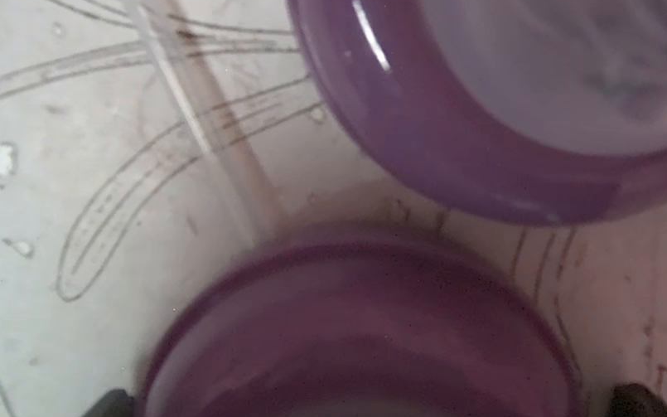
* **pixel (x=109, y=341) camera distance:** 0.105 metres
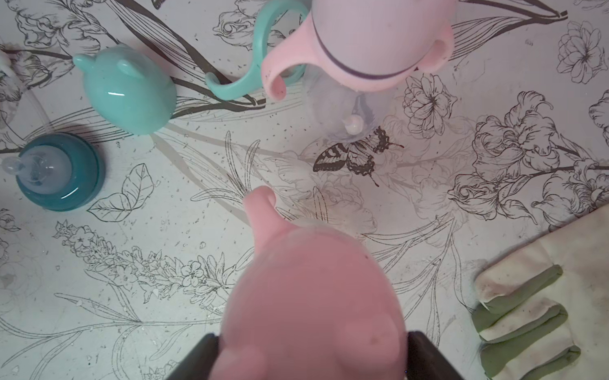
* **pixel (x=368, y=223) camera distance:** 0.269 metres
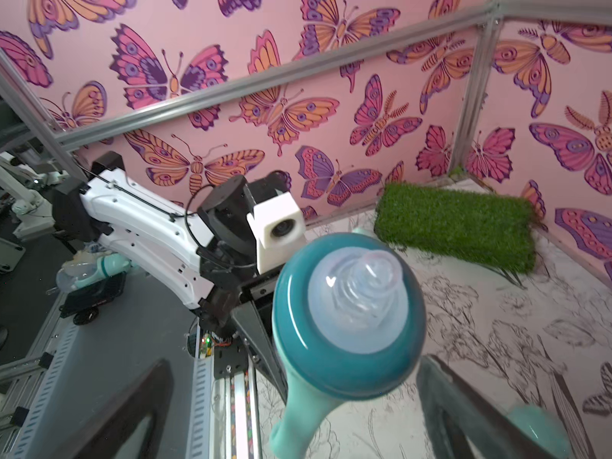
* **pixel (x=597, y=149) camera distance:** 0.515 metres
